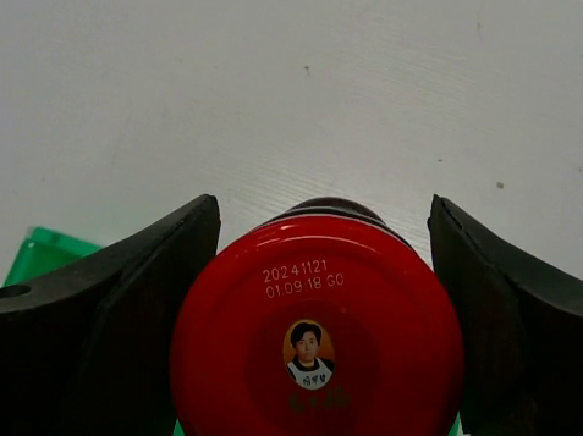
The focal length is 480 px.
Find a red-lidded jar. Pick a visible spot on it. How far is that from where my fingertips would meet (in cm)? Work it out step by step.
Where the fingertips would meet: pixel (324, 208), depth ≈ 14.9 cm
Red-lidded jar: pixel (318, 331), depth ≈ 9.3 cm
Forward = object depth - fingertip depth = 9.3 - 14.9 = -5.6 cm
Right of the fingertips ≈ 0.1 cm
Down from the fingertips ≈ 1.8 cm
Straight-line distance = √(forward² + right² + down²) = √((-5.6)² + 0.1² + 1.8²) = 5.9 cm
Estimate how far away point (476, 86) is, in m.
0.448
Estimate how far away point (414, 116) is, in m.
0.440
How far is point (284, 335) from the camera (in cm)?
9.3
